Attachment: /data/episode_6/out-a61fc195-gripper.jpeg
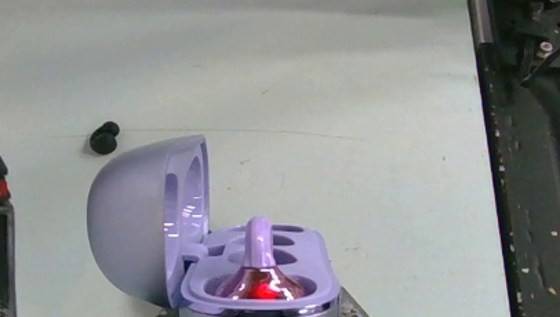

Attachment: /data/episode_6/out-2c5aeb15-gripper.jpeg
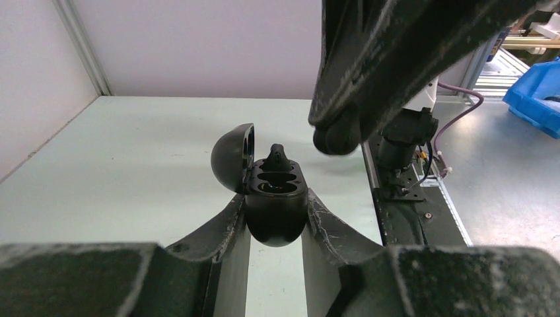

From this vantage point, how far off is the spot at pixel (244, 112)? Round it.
Around 28 inches.
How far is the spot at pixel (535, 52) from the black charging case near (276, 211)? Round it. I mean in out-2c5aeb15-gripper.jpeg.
~56 inches
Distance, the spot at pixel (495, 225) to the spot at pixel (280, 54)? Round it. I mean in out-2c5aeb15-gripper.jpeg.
23 inches or so.
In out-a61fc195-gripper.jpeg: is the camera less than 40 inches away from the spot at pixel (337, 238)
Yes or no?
Yes.
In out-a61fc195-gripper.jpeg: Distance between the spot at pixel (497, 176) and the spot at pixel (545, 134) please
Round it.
Close to 2 inches.
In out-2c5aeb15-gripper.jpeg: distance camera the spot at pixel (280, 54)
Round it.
About 29 inches.
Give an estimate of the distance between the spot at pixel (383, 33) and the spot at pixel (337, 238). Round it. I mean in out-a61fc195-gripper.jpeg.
About 8 inches, straight-line.
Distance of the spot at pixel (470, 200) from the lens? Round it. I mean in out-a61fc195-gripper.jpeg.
About 17 inches.
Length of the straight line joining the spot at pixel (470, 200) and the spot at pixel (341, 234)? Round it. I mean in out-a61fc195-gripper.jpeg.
That's roughly 4 inches.
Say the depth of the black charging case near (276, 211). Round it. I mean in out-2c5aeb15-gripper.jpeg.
That's 4 inches.
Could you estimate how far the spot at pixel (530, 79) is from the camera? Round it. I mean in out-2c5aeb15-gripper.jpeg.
Roughly 26 inches from the viewpoint.
